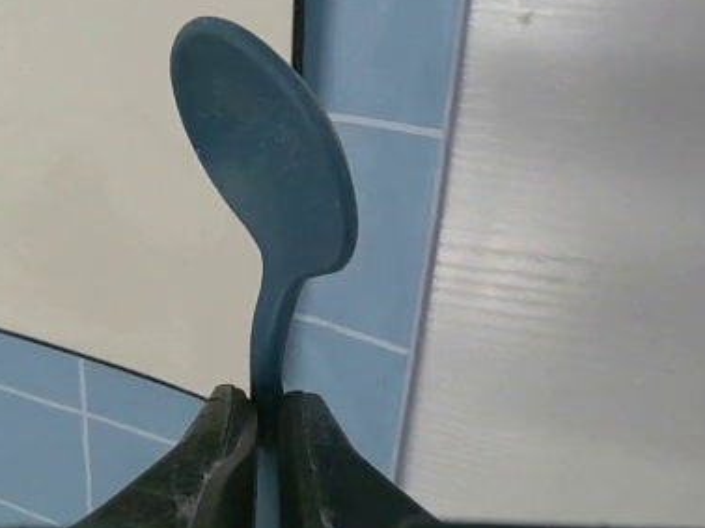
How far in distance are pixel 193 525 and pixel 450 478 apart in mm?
238

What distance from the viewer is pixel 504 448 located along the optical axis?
287 millimetres

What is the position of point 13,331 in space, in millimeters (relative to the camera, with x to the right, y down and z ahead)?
(-162, 32, 336)

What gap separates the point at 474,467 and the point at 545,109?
0.140 meters

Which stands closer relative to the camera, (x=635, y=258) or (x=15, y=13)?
(x=635, y=258)

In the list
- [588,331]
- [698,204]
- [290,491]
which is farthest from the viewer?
[588,331]

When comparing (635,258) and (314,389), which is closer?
(635,258)

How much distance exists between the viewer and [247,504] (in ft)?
0.275

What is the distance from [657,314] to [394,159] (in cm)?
10.3

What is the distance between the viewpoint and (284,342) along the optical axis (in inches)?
5.25

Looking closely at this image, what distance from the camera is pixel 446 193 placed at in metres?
0.265

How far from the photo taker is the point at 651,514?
276 millimetres

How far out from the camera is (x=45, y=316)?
32.8 cm

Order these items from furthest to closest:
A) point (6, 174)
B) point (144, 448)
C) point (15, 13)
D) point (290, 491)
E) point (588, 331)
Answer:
point (144, 448), point (6, 174), point (15, 13), point (588, 331), point (290, 491)

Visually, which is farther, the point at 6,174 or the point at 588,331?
the point at 6,174

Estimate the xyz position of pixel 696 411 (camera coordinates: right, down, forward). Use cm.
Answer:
(11.8, 5.1, 26.0)

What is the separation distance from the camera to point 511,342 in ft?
0.898

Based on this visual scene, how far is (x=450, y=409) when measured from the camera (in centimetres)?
28.9

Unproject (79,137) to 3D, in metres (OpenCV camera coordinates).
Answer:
(-0.112, -0.052, 0.294)

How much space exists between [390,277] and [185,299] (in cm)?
8.6

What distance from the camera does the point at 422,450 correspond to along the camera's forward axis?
0.299 meters

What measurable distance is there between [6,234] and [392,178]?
181 millimetres
